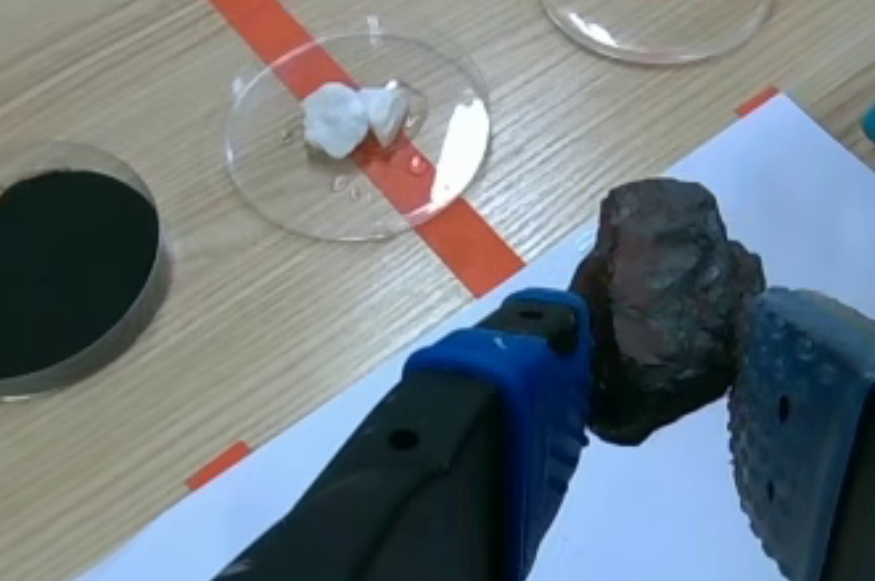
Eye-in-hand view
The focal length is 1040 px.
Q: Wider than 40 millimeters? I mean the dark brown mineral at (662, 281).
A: no
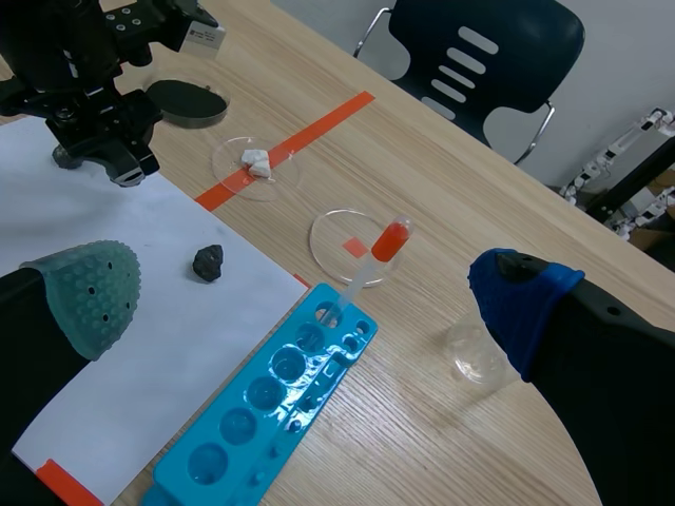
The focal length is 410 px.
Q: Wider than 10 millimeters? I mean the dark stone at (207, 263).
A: yes
